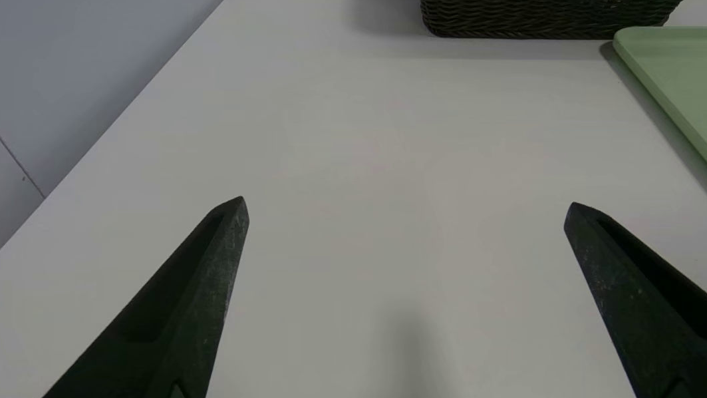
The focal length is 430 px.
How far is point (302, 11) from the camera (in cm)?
50.1
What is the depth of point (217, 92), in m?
0.363
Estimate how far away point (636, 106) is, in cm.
33.3
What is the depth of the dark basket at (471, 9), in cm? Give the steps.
Real size ≈ 23.4 cm
Opposite edges: (422, 10), (672, 10)
Apparent size = 672 - 422 = 250 px
Depth = focal length · real size / apparent size = 430 · 23.4 / 250 = 40.2 cm
